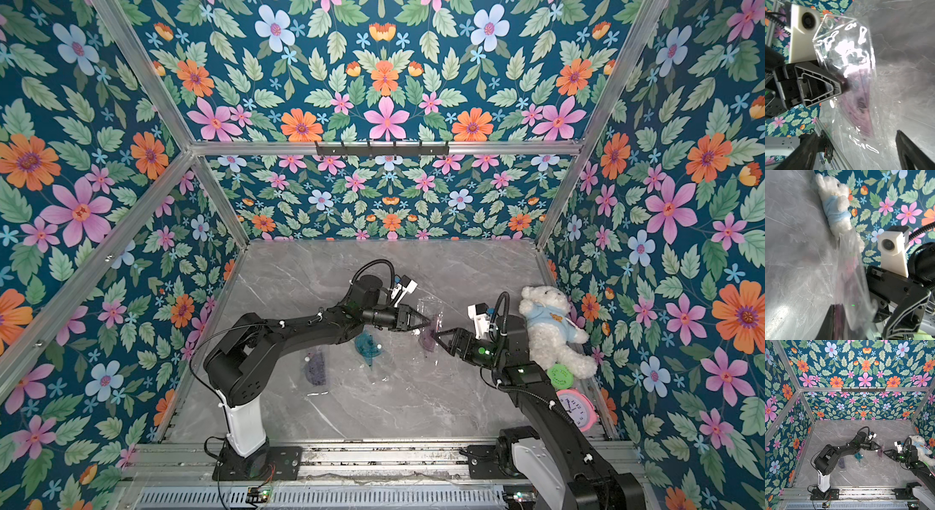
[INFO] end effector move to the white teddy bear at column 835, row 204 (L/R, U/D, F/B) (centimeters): left by 2.7; up by 8.8; forward by 30.5
